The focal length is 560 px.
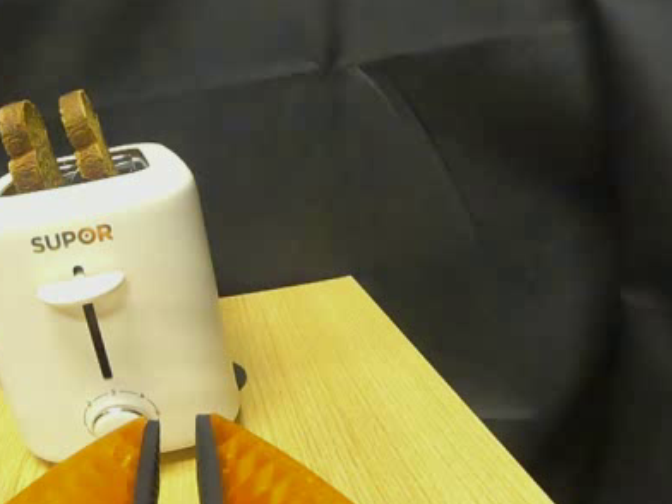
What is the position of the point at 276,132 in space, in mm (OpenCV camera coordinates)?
(-50, -118, 470)

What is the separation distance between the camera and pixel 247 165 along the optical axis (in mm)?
471

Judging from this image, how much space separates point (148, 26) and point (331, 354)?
0.33 m

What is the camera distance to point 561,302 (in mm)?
451

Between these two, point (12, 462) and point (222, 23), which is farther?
point (222, 23)

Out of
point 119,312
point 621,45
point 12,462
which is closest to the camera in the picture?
point 119,312

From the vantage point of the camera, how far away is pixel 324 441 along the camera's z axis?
27.6cm

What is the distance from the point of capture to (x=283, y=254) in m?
0.51

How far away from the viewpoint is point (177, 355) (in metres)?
0.25

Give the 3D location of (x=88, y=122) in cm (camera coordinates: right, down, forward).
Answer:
(-13.8, -8.2, 27.7)

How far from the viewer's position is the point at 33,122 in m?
0.28

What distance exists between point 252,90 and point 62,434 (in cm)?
34.9

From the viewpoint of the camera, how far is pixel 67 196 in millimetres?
221

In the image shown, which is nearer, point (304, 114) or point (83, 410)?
point (83, 410)

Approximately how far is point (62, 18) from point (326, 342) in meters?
0.36

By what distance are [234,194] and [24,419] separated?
0.30 m

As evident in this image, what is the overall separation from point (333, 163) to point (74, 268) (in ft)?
1.04

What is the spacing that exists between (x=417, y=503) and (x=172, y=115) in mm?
378

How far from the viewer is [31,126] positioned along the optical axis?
0.28 metres

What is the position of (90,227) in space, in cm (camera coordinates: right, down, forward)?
(-10.1, -1.0, 20.9)

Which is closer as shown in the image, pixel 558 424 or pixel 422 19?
pixel 422 19

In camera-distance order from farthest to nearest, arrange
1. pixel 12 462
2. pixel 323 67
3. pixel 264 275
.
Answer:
pixel 264 275 > pixel 323 67 > pixel 12 462

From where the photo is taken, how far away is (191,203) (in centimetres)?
24.0
